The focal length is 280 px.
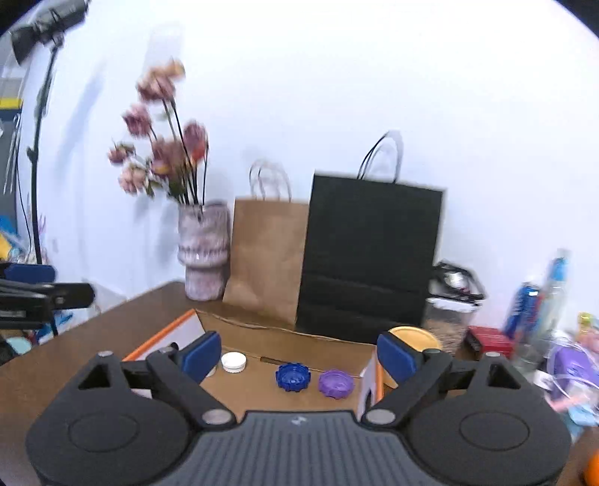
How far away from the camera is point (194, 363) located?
0.333 feet

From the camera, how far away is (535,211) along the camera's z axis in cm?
44.6

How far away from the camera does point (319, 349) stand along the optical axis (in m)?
0.44

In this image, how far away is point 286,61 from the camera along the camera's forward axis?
1.780 ft

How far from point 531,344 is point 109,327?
35.79 inches

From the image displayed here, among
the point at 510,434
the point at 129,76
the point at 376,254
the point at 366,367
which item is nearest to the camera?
the point at 510,434

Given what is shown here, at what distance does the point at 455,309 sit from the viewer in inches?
18.24

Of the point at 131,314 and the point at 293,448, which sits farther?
the point at 131,314

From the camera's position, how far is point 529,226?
461 mm

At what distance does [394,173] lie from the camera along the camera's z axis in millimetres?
545

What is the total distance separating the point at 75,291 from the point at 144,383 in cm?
13.0

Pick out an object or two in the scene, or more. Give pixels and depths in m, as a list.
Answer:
- yellow mug [412, 335]: 0.447 m
- blue ridged cap [294, 376]: 0.398 m
- open cardboard box [284, 336]: 0.449 m
- purple ridged cap [335, 383]: 0.394 m
- white cap [233, 362]: 0.427 m

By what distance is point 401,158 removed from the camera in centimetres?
53.0

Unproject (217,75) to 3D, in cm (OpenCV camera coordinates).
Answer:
(-22.9, -53.4, 60.7)

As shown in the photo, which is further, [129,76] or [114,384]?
[129,76]

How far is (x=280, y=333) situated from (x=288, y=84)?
55.8cm

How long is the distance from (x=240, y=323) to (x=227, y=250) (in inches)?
10.56

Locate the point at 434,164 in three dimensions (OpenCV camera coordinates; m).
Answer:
(0.280, -0.221, 0.509)
